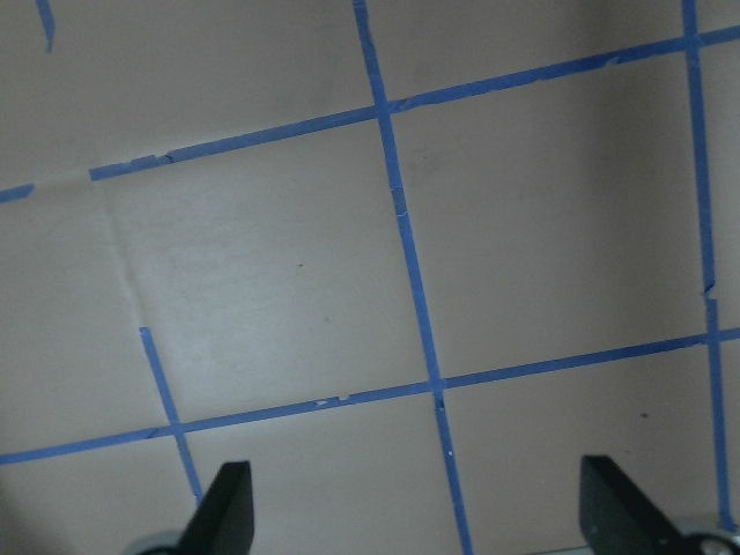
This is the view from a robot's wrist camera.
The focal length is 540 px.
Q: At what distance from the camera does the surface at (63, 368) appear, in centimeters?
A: 49.8 cm.
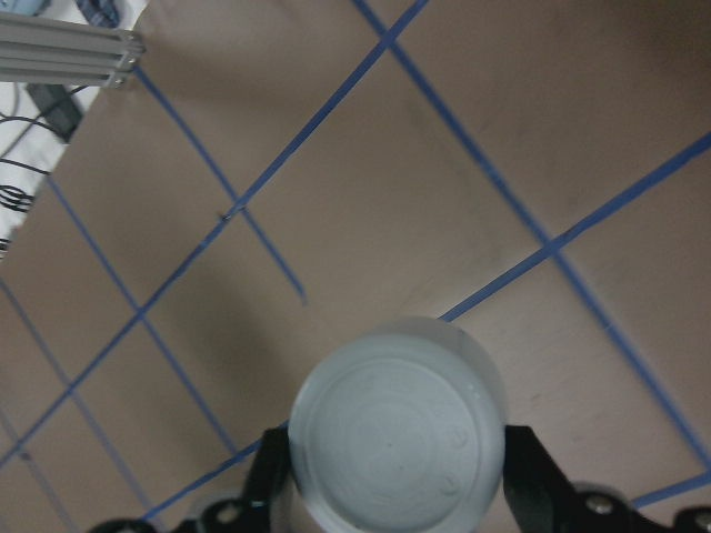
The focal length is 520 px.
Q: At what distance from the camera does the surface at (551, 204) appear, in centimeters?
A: 44.7 cm.
